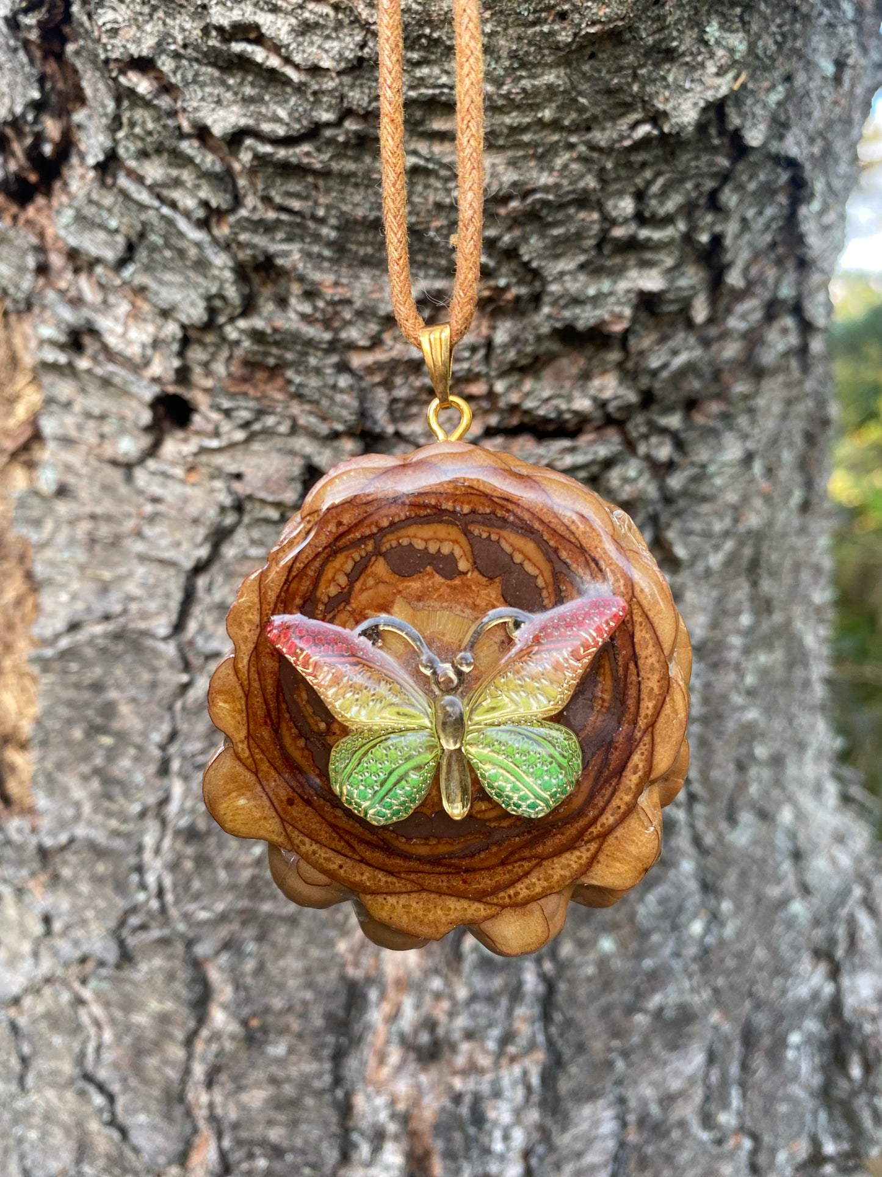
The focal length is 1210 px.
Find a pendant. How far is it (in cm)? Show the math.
Position in the image: (453, 697)
Endpoints: (439, 937), (448, 353)
Apparent span = sqrt((448 - 439)^2 + (937 - 353)^2) = 584 px
Real span ≈ 5.1 cm
Depth = focal length * real span / apparent span = 1210 * 5.1 / 584 = 10.6 cm
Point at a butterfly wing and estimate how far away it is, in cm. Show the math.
Position in the image: (351, 675)
Endpoints: (270, 619), (431, 727)
Apparent span = sqrt((431 - 270)^2 + (727 - 619)^2) = 194 px
Real span ≈ 1.6 cm
Depth = focal length * real span / apparent span = 1210 * 1.6 / 194 = 10.0 cm
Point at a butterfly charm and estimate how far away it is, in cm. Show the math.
Position in the image: (449, 710)
Endpoints: (333, 713), (566, 703)
Apparent span = sqrt((566 - 333)^2 + (713 - 703)^2) = 233 px
Real span ≈ 2.0 cm
Depth = focal length * real span / apparent span = 1210 * 2.0 / 233 = 10.4 cm
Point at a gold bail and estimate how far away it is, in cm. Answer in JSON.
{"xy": [439, 360], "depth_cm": 11.1}
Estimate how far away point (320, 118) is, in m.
0.110
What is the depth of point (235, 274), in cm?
11.8
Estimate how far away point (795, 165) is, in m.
0.121
